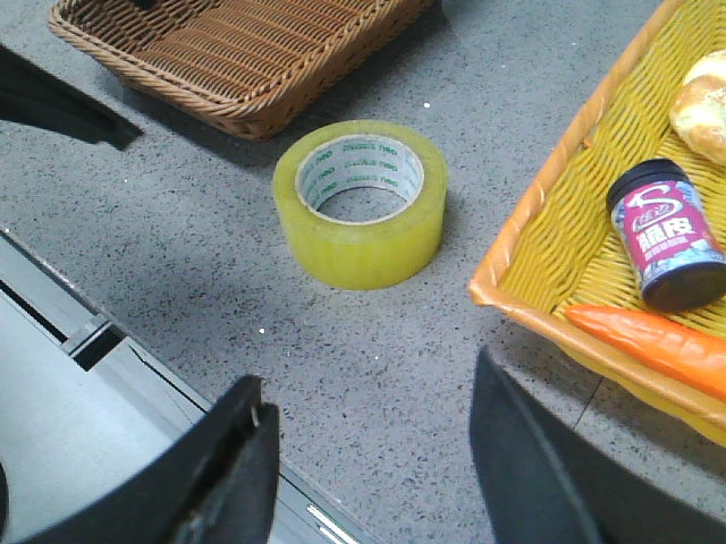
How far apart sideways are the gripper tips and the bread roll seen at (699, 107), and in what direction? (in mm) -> 223 millimeters right.
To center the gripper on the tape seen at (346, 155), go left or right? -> Left.
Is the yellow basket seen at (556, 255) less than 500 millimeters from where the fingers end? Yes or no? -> Yes.
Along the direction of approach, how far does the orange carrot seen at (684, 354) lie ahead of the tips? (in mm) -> 148 millimeters.
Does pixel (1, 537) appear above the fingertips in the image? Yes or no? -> No.
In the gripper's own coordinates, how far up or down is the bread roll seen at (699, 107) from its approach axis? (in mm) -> 34 millimeters up.
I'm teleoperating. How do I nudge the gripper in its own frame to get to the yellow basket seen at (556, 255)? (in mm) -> 109 millimeters right, 40 millimeters down and 205 millimeters forward.
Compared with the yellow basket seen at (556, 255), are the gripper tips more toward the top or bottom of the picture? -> Bottom.
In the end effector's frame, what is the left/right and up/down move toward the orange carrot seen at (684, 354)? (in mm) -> 157 millimeters right and 71 millimeters down.
